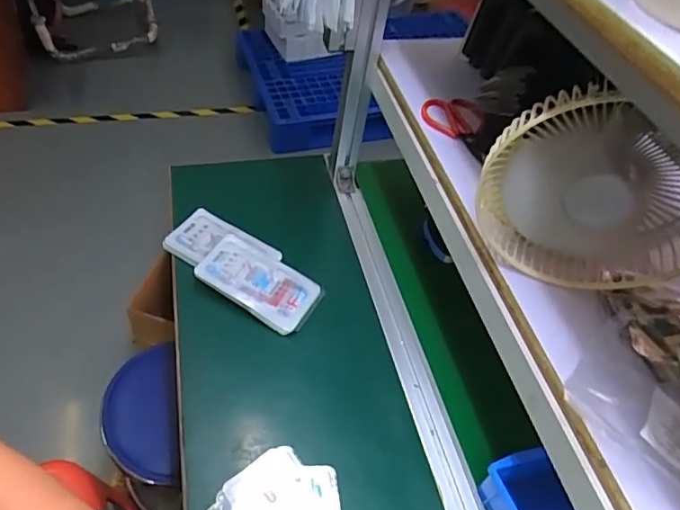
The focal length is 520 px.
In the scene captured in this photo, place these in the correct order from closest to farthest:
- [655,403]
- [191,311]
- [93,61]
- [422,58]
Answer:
[655,403] → [191,311] → [422,58] → [93,61]

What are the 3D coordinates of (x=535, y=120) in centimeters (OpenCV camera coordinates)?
(15.1, -10.6, 45.2)

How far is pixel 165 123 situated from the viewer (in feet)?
7.034

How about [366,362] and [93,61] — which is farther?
[93,61]

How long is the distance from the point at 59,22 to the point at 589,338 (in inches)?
97.07

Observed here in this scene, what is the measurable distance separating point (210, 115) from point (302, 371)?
1.734 metres

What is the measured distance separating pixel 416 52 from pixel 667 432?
0.598m

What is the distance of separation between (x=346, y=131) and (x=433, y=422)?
0.483 m

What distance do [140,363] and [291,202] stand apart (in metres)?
0.453

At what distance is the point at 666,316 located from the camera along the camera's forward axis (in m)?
0.496

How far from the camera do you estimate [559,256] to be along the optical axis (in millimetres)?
559

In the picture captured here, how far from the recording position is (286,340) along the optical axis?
733 mm

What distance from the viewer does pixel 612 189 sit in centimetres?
47.4

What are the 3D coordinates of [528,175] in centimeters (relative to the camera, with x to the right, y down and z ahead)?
(16.6, -7.1, 51.4)

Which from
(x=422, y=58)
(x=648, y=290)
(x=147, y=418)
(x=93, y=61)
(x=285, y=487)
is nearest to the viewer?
(x=648, y=290)

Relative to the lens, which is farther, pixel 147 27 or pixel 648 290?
pixel 147 27

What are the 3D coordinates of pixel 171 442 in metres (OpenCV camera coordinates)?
(-0.309, 0.344, 0.902)

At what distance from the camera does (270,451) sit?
0.621 m

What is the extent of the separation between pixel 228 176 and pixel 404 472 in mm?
576

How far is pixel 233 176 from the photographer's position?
936 mm

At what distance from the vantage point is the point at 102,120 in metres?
2.092

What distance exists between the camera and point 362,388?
71.8cm

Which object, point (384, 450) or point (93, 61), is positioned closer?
point (384, 450)
